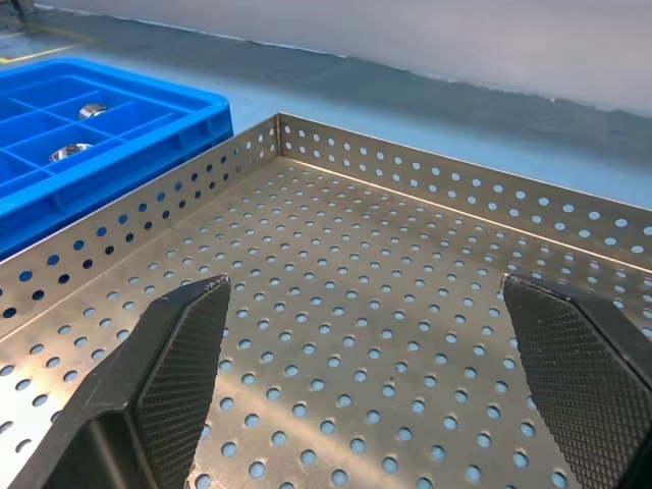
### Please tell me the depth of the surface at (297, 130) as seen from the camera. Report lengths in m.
About 0.376m from the camera.

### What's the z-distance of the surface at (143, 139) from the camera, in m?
Looks like 0.298m.

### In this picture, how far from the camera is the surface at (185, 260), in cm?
It's 28.8cm away.

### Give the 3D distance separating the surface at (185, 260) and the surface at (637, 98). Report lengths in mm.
approx 517mm

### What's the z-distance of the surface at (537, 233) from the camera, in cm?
Its depth is about 30.0cm.

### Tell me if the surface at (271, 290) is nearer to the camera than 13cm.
No.

